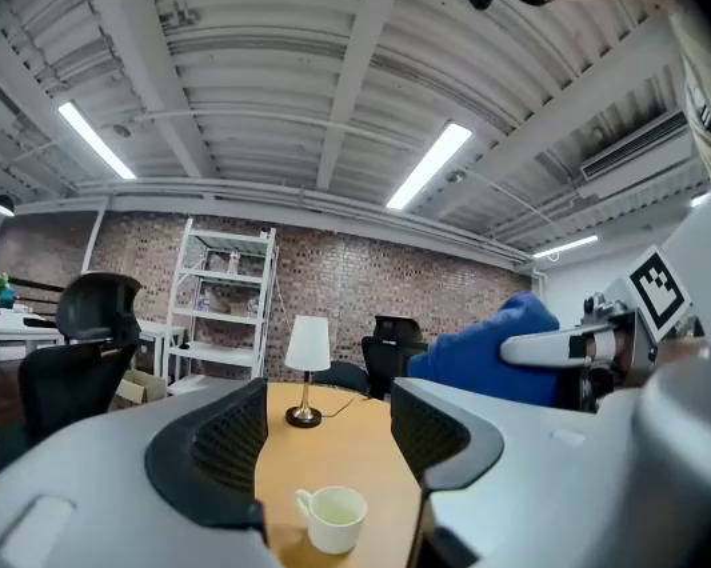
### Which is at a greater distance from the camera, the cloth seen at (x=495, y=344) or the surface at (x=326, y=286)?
The surface at (x=326, y=286)

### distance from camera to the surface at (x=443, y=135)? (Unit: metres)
~1.206 metres

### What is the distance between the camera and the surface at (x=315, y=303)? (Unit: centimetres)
~265.6 centimetres

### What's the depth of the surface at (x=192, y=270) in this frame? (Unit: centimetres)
~165.4 centimetres

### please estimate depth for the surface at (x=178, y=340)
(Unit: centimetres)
~183.9 centimetres

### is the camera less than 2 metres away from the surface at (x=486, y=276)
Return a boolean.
False

